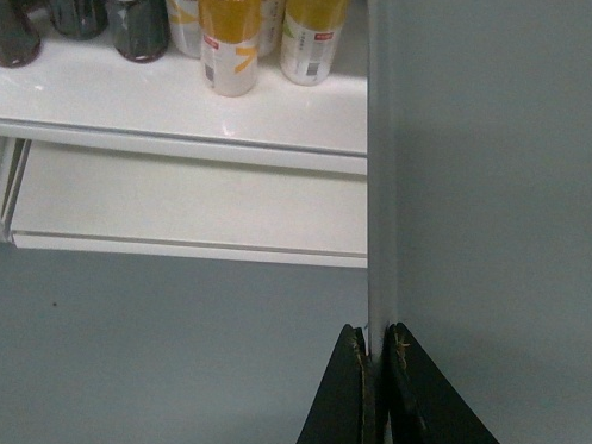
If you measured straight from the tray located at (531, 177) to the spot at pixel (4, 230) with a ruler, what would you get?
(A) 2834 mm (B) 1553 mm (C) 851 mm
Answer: (C) 851 mm
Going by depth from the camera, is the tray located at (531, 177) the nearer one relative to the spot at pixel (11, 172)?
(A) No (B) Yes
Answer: (B) Yes
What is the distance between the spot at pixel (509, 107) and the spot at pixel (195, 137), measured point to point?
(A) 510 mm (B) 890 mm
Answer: (A) 510 mm
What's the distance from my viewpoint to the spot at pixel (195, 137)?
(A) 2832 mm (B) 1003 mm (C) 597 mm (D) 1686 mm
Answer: (C) 597 mm
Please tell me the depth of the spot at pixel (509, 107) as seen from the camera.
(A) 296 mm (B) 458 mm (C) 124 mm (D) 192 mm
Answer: (C) 124 mm
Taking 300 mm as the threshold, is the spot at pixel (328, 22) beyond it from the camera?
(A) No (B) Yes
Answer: (B) Yes
